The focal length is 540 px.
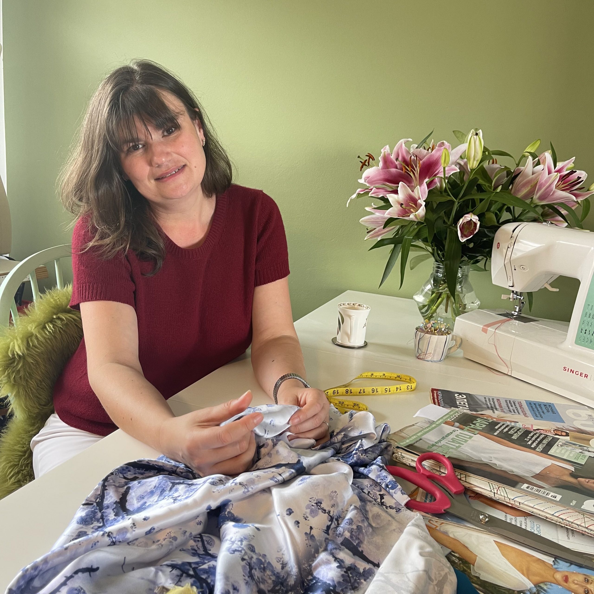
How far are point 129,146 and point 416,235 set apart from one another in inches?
27.1

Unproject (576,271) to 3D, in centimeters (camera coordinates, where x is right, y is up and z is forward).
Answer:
(57, 5, 111)

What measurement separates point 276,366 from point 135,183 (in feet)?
1.67

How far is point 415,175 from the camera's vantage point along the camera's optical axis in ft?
4.13

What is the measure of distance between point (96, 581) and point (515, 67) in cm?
160

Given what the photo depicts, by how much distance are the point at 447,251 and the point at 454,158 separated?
22 centimetres

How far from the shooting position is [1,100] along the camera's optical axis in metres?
2.38

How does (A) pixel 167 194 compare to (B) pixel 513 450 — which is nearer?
(B) pixel 513 450

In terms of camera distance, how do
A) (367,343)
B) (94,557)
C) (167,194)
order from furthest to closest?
1. (367,343)
2. (167,194)
3. (94,557)

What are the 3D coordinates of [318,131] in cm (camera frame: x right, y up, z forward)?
(7, 56, 183)

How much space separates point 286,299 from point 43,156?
1.59 m

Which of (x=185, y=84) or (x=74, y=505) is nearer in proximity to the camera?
(x=74, y=505)

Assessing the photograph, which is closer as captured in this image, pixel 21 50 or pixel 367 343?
pixel 367 343

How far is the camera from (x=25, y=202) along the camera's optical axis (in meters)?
2.45

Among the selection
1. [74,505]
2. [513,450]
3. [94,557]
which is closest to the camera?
[94,557]

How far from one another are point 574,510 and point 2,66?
2.64 meters

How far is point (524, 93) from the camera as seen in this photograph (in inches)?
60.9

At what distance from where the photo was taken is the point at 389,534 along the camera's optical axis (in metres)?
0.64

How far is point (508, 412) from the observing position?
102 centimetres

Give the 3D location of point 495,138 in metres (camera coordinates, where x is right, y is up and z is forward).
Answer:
(0.59, 0.47, 1.60)

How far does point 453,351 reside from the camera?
1343 millimetres

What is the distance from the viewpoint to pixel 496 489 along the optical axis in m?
0.74

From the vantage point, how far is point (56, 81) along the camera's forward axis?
7.39 ft
